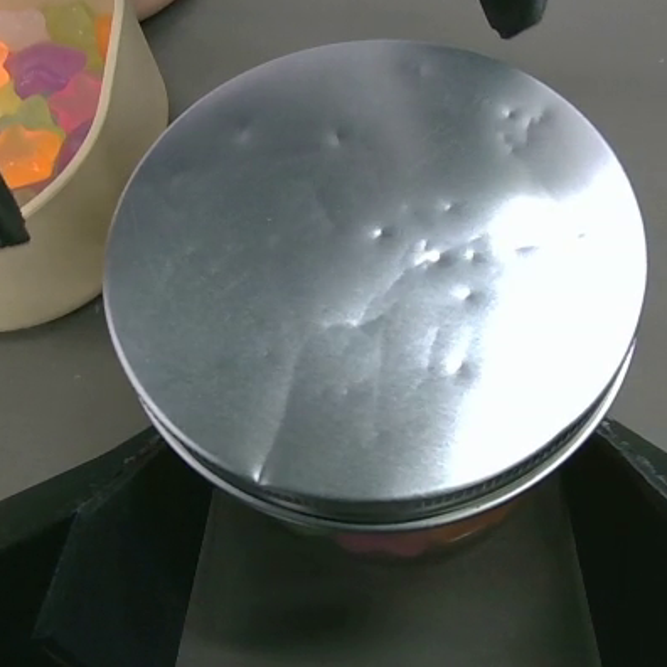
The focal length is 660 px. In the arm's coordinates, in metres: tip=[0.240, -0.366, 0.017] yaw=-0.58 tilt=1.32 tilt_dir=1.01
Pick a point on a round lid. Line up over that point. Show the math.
Round lid: at (376, 273)
Where the gripper would land: (386, 419)
Offset right in the picture ≈ 0.004 m
Offset up in the picture ≈ 0.001 m
Picture right, in the arm's axes = (cos(yaw), sin(yaw)) = (cos(-0.58), sin(-0.58)) = (0.836, -0.548)
Picture up, in the arm's axes = (-sin(yaw), cos(yaw)) = (0.548, 0.836)
Move = offset right * picture right + offset up * picture up = 0.004 * (0.836, -0.548) + 0.001 * (0.548, 0.836) = (0.004, -0.001) m
New position = tip + move = (0.240, -0.366) + (0.004, -0.001) = (0.244, -0.367) m
Distance to move = sqrt(0.004^2 + (-0.001)^2) = 0.004 m
Lined up before moving (within 0.02 m)? 0.004 < 0.02, so yes
